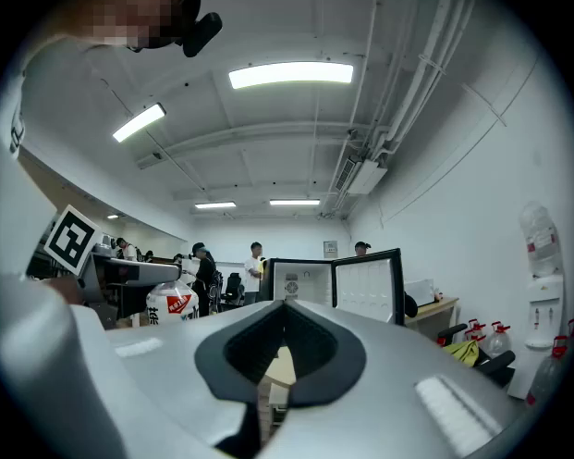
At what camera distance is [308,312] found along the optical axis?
0.085 meters

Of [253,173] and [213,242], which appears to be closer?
[253,173]

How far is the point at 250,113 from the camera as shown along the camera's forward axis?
1.861 m

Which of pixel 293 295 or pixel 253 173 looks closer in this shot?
pixel 293 295

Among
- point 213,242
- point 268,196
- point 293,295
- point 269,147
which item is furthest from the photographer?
point 213,242

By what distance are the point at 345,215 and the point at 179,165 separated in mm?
5120

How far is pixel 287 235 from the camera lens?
4.550 meters

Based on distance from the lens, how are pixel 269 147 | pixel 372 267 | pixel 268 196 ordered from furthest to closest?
pixel 268 196
pixel 269 147
pixel 372 267

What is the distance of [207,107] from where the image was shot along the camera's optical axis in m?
1.661

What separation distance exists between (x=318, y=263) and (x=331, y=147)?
8.389 feet

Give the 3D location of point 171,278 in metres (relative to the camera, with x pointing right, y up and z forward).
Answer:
(-0.167, -0.071, 0.162)

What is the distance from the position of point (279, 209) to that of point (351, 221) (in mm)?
2435

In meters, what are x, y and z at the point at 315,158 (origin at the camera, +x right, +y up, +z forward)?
(0.618, 1.513, 2.780)

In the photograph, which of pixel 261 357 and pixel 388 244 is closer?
pixel 261 357

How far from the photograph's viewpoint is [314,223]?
184.30 inches

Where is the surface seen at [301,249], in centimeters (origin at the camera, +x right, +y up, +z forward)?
(47.2, -63.4, 440.6)

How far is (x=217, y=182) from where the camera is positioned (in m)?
3.430

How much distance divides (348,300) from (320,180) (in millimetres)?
3271

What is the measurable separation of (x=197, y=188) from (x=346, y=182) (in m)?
3.944

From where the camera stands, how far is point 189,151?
7.662 ft

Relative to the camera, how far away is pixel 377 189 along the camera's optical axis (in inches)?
113.15

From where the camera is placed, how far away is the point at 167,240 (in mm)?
3841

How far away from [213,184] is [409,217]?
4.534 m
